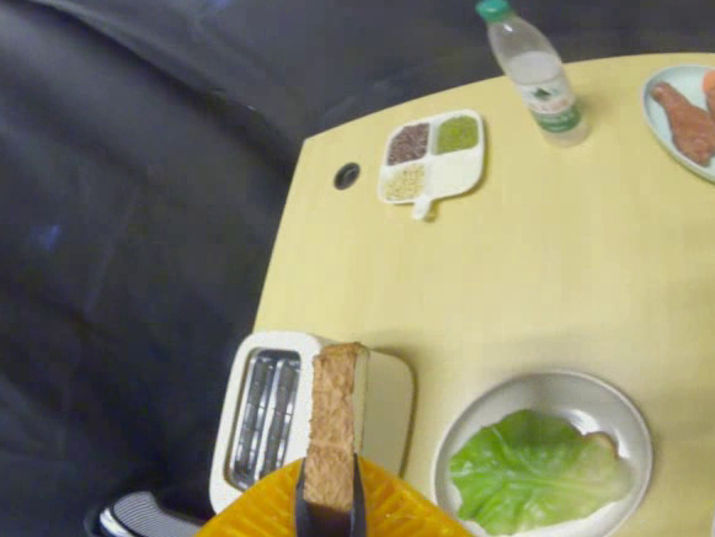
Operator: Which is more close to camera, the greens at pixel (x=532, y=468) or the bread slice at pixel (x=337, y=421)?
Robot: the bread slice
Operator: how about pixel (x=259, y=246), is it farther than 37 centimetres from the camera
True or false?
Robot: true
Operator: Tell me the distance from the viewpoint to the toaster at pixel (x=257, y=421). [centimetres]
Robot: 34 centimetres
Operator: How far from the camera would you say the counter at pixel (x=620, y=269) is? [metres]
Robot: 0.34 metres
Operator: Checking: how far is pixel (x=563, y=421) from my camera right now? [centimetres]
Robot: 30 centimetres
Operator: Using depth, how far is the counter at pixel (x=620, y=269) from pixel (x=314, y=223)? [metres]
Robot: 0.49 metres
